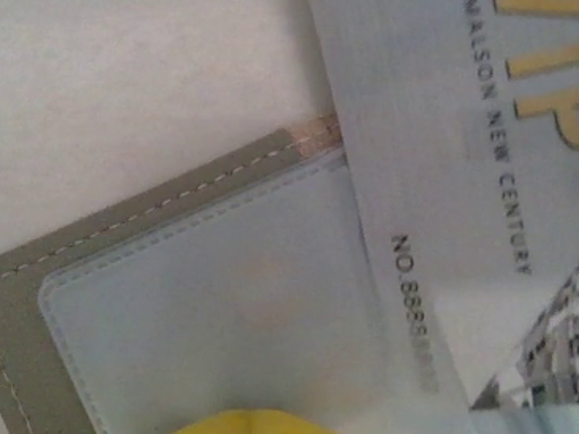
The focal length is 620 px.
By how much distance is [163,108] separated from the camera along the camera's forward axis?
0.322 feet

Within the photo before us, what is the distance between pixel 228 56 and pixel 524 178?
4.8 centimetres

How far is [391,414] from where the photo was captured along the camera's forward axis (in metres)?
0.099

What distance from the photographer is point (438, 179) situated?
92 mm

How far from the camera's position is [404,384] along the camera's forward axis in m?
0.098

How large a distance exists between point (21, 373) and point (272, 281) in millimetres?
43

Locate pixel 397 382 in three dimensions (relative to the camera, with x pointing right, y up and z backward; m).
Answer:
(0.017, -0.026, -0.098)

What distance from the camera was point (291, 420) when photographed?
0.086 m

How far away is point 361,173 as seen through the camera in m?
0.095

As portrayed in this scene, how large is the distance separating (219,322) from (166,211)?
20 mm

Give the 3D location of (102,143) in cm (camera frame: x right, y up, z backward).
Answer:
(-3.0, 1.2, -9.7)

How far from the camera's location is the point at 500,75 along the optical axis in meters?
0.086

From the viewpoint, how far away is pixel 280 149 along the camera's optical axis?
101mm

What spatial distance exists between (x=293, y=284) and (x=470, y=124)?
0.037m

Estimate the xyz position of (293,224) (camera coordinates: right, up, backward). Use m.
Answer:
(0.001, -0.001, -0.102)

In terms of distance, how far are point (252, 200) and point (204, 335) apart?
0.076 feet

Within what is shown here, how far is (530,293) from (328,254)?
0.101ft

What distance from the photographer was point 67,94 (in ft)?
0.315
